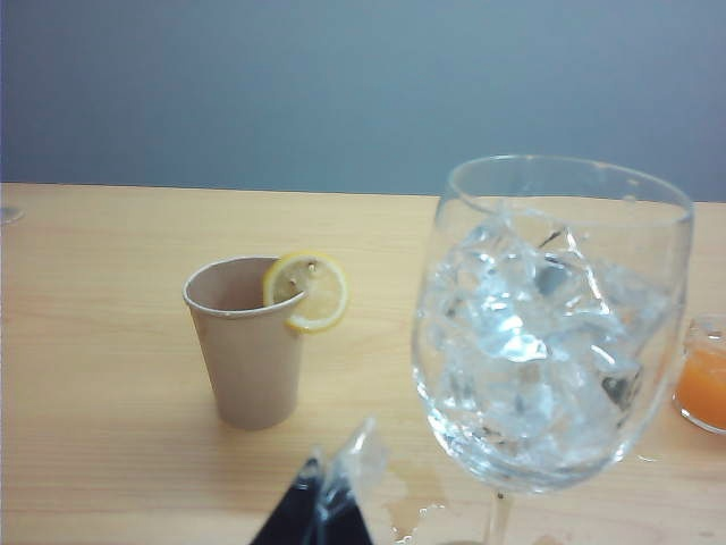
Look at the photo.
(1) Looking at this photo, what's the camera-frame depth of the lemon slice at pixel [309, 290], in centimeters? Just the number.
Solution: 30.1
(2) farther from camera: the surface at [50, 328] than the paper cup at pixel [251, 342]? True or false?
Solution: True
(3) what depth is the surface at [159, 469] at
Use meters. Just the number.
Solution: 0.297
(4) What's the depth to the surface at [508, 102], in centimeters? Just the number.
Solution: 70.9
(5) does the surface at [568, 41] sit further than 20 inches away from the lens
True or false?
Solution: True
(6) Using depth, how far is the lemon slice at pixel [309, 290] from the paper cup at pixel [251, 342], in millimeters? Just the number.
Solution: 44
